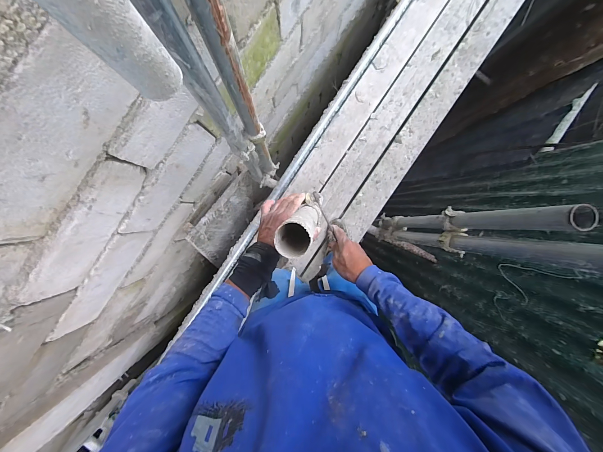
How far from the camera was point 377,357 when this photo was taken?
340mm

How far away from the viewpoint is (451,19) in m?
1.321

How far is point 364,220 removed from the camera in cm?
138.3

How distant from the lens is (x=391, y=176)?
4.531ft

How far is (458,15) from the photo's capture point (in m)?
1.323

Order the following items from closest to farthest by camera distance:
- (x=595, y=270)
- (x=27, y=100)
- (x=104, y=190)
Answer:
(x=27, y=100), (x=595, y=270), (x=104, y=190)

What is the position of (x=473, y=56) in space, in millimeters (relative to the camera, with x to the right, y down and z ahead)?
(874, -860, 1339)

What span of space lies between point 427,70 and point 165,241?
4.923ft

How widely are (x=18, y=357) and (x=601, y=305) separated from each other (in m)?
1.531

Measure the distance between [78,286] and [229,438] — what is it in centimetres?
76.7

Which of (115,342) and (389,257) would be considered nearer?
(115,342)

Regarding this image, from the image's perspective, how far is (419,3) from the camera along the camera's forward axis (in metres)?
1.290

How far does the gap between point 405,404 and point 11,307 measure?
0.776 metres

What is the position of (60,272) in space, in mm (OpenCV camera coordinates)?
(-579, 111, 634)

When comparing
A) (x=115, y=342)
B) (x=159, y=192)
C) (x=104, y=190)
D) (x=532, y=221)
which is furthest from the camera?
(x=115, y=342)

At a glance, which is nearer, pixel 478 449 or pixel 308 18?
pixel 478 449

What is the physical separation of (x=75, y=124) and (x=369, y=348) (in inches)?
23.05

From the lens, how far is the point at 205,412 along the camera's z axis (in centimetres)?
24.9

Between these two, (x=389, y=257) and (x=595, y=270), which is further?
(x=389, y=257)

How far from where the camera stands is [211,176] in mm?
1135

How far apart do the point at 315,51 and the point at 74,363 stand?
1.729 m

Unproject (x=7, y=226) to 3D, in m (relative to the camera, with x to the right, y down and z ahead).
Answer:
(-0.491, 0.001, 0.441)

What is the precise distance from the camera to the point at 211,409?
253 millimetres
